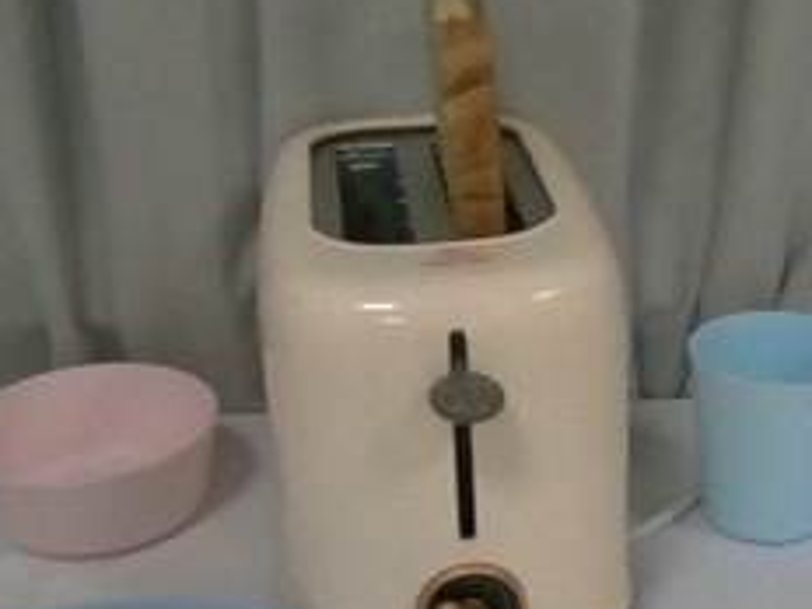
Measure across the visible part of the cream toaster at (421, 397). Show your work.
Actual size ≈ 12.8 cm
Edge pixels: (267, 397), (628, 397)
Size in the image = 628 - 267 = 361 px
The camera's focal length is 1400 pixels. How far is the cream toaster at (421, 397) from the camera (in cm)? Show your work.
Distance = focal length * actual size / size in the image = 1400 * 12.8 / 361 = 49.6 cm
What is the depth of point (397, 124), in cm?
62.4
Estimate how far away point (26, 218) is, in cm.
64.6
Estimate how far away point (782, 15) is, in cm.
59.8
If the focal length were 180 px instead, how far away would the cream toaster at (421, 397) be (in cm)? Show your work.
Distance = focal length * actual size / size in the image = 180 * 12.8 / 361 = 6.4 cm
